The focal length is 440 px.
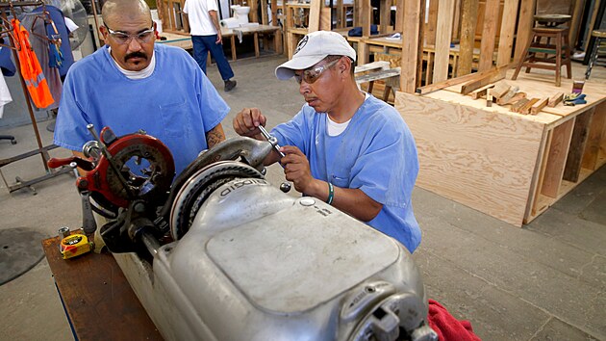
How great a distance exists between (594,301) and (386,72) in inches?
113

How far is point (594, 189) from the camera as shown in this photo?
340cm

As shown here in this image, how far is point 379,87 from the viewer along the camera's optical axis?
5.51 m

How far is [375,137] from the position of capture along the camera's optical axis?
4.51ft

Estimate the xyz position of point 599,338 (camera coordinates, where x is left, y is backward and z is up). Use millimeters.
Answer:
(-1369, -2043, -774)

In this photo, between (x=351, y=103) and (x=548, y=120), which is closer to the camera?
(x=351, y=103)

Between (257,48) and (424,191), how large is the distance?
593cm

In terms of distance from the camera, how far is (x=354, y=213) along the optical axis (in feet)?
4.42

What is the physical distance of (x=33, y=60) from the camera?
340cm

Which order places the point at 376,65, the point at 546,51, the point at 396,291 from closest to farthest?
the point at 396,291 < the point at 546,51 < the point at 376,65

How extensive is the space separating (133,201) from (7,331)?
167cm

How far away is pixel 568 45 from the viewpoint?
3797 millimetres

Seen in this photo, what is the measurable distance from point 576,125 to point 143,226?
11.4ft

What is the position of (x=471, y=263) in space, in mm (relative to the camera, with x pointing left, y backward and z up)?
(-984, -2582, -541)

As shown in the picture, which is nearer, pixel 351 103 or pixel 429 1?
pixel 351 103

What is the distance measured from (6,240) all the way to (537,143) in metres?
3.45

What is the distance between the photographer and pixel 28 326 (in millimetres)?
2232

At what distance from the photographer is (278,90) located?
6238 millimetres

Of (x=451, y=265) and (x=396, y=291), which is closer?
(x=396, y=291)

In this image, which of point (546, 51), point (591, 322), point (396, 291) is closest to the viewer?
point (396, 291)

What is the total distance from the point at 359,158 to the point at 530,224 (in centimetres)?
210

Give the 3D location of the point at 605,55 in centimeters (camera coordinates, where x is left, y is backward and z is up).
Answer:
(-296, -434, 113)

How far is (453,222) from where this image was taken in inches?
118
